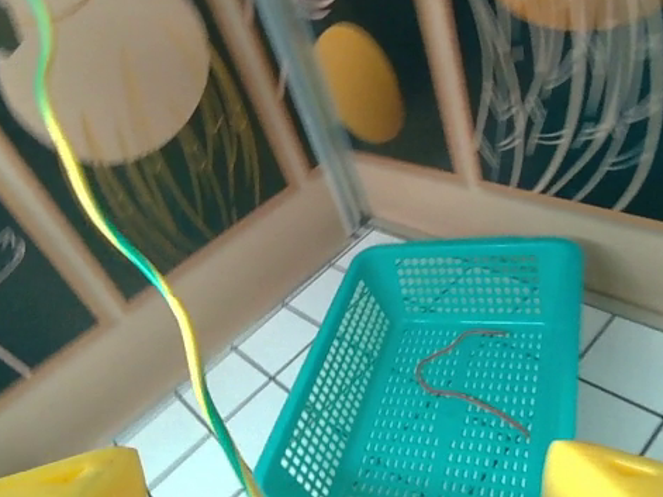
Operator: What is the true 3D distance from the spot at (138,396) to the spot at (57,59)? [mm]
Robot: 453 millimeters
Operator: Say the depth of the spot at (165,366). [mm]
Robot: 803 millimeters
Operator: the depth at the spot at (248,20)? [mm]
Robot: 776 millimeters
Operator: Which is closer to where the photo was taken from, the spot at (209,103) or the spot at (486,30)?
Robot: the spot at (486,30)
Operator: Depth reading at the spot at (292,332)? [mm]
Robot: 781 millimeters
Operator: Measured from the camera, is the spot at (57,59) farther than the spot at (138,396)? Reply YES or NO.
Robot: NO
